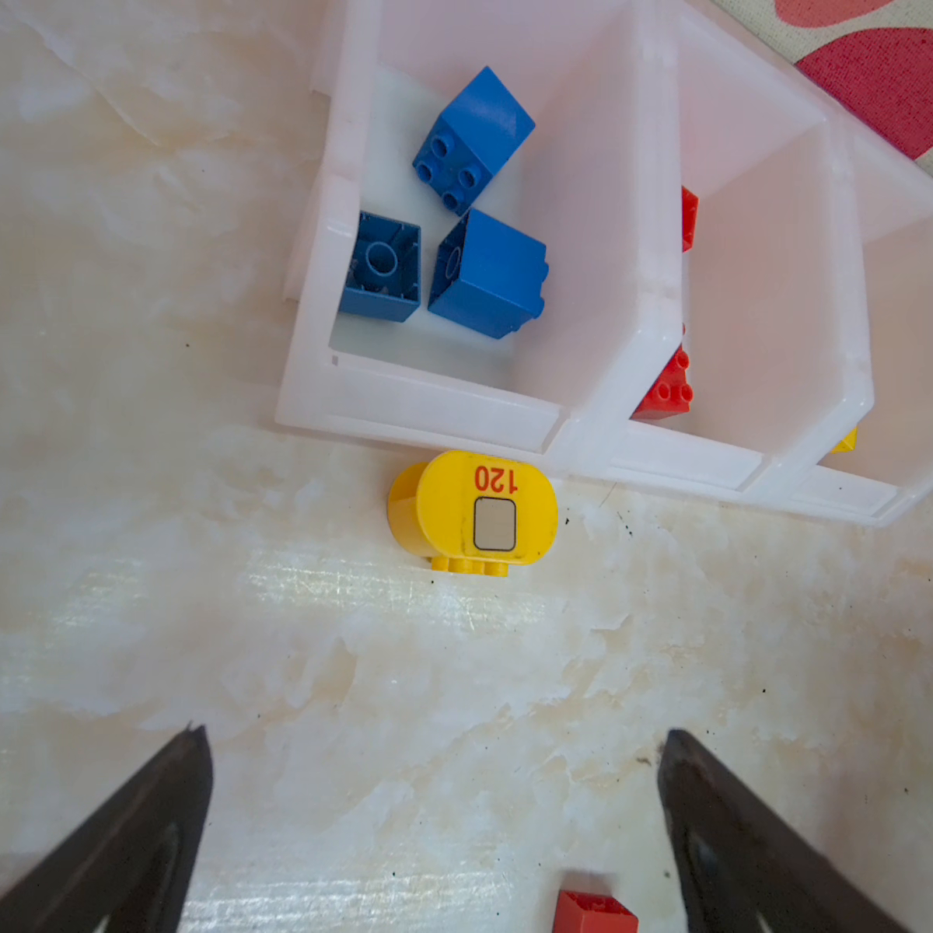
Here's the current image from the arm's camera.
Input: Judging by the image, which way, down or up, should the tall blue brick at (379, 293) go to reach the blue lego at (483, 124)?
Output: Up.
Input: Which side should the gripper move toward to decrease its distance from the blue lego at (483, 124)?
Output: Right.
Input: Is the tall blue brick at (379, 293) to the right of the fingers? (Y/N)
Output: N.
